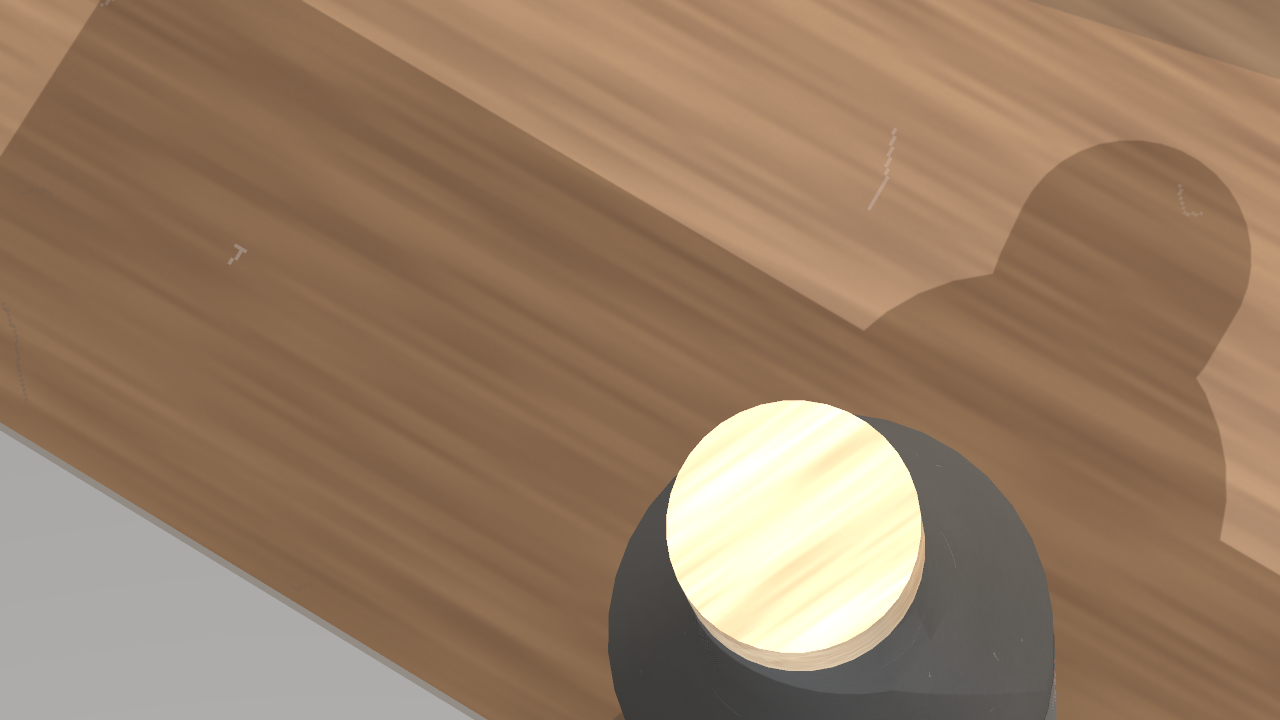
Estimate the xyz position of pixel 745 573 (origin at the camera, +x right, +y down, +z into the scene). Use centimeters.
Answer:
(1.2, 2.5, 62.5)

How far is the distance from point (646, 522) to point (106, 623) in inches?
5.64

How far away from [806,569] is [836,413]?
0.062ft

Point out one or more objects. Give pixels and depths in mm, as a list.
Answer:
- bottle [830, 582]: 624 mm

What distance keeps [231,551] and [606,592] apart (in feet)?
0.20

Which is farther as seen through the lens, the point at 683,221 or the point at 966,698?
the point at 683,221

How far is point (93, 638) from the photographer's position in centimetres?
58.7

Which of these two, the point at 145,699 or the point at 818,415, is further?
the point at 818,415

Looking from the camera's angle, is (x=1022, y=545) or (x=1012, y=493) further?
(x=1012, y=493)

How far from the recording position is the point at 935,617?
0.67 meters

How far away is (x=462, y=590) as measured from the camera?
86.2 cm

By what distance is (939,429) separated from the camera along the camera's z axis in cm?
86.0

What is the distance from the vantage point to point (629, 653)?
2.324 ft

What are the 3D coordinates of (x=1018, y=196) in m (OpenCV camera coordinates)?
(0.062, -0.027, 0.866)

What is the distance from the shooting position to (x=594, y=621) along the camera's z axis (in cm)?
85.9

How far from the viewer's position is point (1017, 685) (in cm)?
70.4

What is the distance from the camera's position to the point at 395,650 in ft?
2.82

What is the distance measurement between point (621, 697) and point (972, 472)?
5.6cm
